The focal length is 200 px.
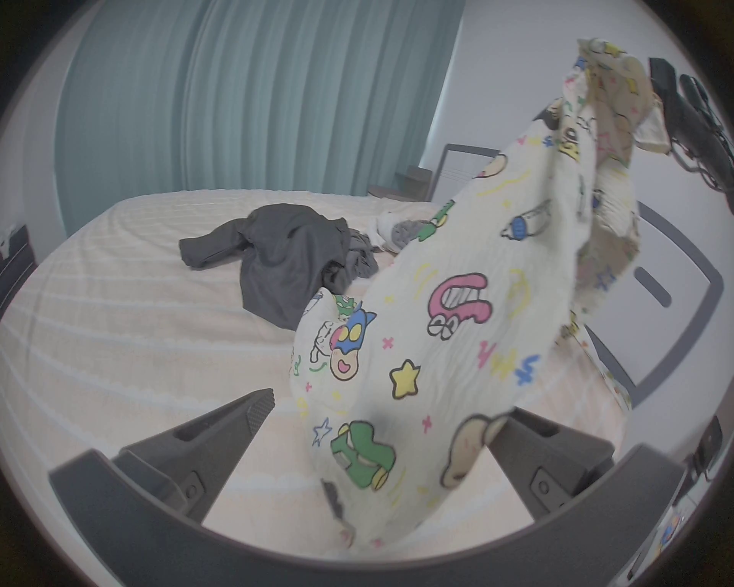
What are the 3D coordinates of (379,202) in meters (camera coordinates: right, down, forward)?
(0.062, -0.449, 0.928)

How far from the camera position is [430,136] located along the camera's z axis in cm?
119.0

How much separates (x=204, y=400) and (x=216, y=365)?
47 mm

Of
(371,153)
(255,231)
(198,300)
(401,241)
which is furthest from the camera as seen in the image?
(371,153)

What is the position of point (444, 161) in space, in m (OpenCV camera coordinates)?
(0.494, -0.833, 1.056)

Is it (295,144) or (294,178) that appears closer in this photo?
(295,144)

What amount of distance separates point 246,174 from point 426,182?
120.8 cm

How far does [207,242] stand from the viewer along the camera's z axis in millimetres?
329

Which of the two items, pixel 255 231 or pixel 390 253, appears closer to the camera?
pixel 255 231

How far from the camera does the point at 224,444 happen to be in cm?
4.8

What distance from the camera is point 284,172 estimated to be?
1.142m

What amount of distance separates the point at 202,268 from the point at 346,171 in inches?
49.59

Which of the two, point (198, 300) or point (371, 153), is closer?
point (198, 300)

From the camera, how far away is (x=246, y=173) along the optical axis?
3.482ft

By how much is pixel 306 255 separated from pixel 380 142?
56.43 inches

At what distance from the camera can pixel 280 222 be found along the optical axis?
1.204 feet

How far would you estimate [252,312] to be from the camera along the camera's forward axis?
10.77 inches

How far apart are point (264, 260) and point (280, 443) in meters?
0.241

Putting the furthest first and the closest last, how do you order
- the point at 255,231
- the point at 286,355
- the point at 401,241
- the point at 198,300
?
1. the point at 401,241
2. the point at 255,231
3. the point at 198,300
4. the point at 286,355

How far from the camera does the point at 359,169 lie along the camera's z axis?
4.323 ft

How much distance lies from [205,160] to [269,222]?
123.5cm

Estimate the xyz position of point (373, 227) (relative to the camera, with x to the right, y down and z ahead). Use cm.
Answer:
(1.9, -18.1, 52.9)

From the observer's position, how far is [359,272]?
0.427m
